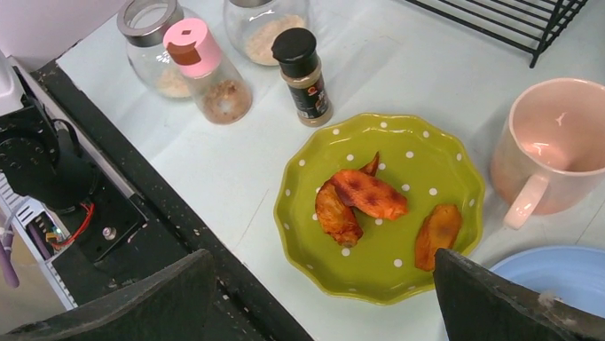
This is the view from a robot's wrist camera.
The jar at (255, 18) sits 40.5 cm from the camera.
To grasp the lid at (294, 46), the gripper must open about 3.7 cm.
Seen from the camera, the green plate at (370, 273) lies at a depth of 34.6 cm.
